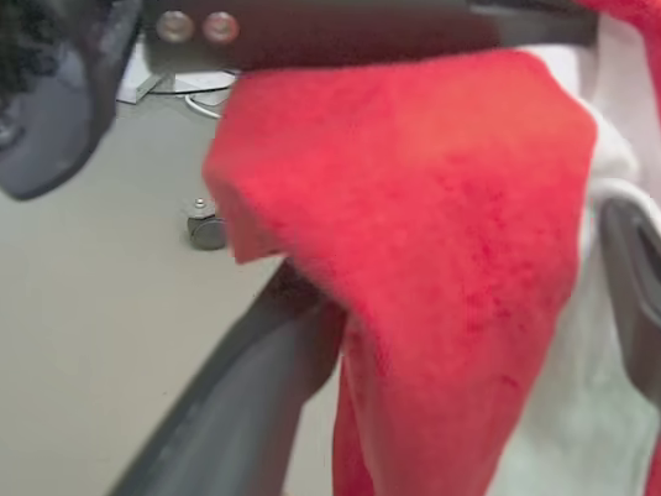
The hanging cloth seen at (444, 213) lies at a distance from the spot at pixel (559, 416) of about 5.0 cm.
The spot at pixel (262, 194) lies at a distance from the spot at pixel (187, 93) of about 121.8 cm.
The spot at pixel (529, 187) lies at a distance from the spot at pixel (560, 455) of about 5.7 cm.
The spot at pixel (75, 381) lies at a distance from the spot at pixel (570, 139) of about 70.4 cm.
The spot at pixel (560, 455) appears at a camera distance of 11.1 cm.
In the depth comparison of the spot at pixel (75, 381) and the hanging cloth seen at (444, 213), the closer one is the hanging cloth seen at (444, 213).
